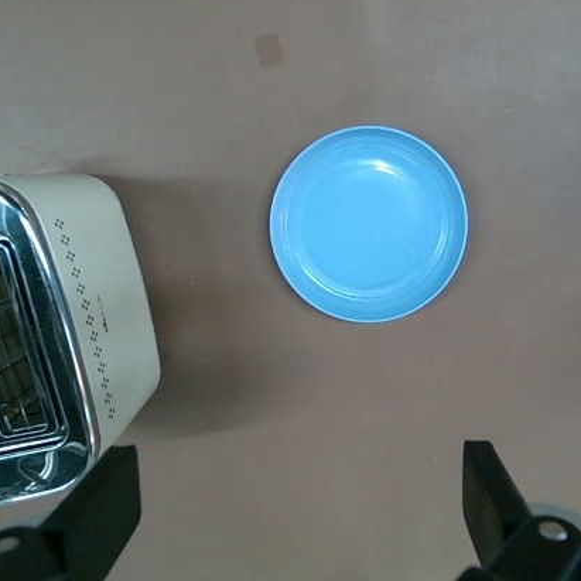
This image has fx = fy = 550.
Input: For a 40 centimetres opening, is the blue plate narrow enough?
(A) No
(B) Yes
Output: (B)
